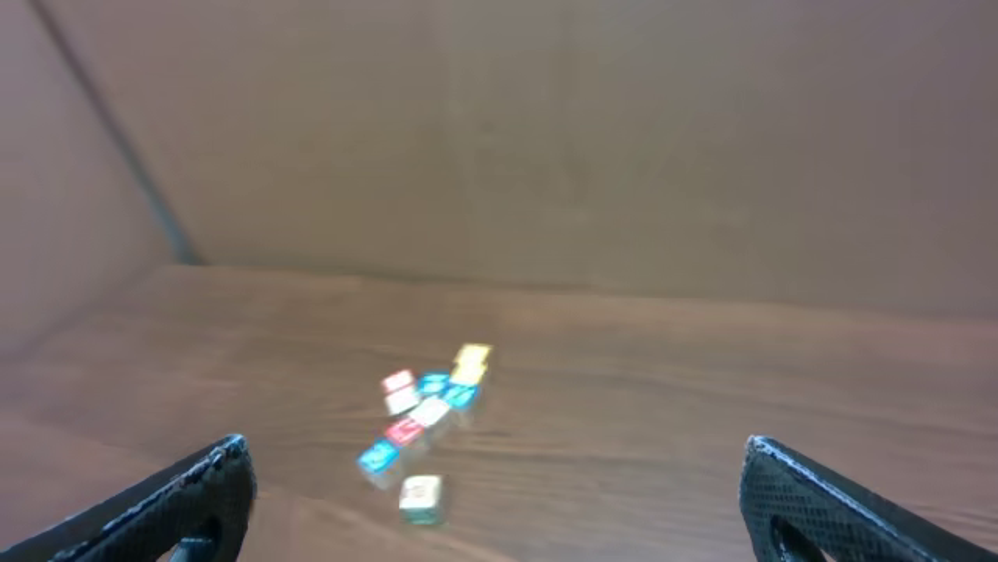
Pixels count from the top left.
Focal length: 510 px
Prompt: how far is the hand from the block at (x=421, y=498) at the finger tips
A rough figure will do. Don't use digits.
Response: Thirty-nine centimetres

